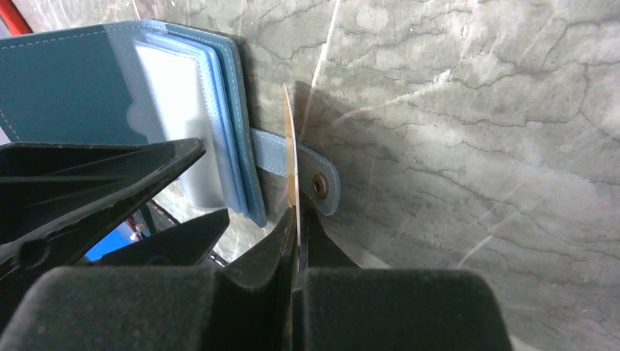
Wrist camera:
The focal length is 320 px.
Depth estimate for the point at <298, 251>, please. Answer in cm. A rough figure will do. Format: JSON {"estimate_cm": 9}
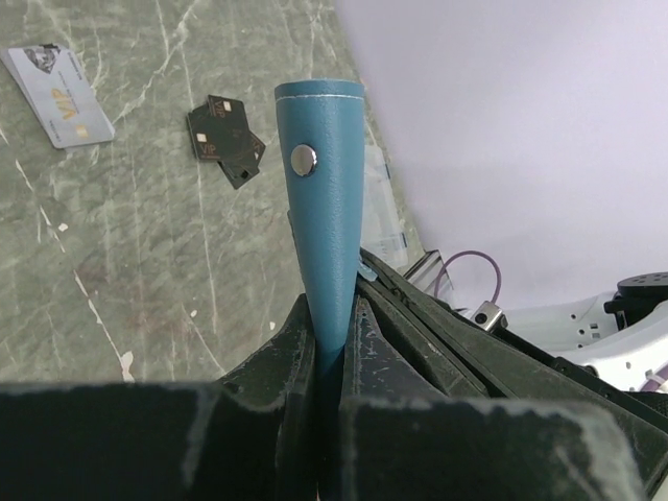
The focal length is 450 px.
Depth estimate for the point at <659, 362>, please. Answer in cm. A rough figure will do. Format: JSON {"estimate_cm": 33}
